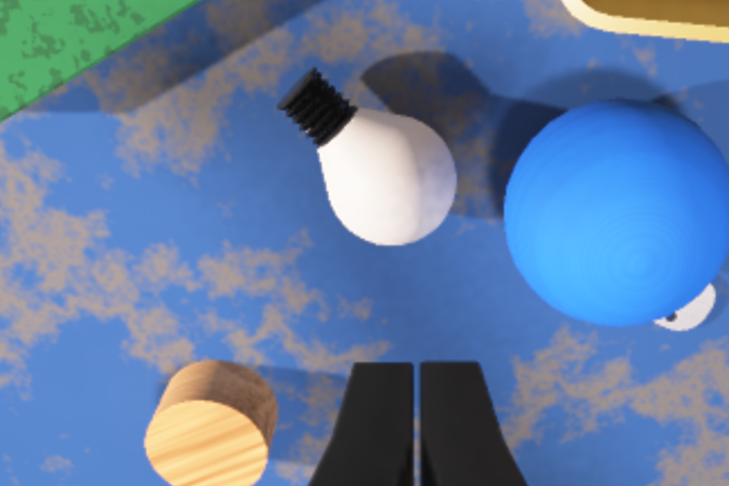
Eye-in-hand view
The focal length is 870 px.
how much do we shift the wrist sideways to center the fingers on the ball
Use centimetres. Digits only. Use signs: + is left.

-5.2

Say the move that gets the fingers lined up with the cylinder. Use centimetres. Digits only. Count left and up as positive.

[+7.0, -11.2]

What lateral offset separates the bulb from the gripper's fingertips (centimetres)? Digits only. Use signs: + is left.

+1.1

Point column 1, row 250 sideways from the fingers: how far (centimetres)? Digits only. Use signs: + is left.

+14.2

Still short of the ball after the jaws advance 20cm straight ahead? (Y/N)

N

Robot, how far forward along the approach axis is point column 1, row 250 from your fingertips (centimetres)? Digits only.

15.7

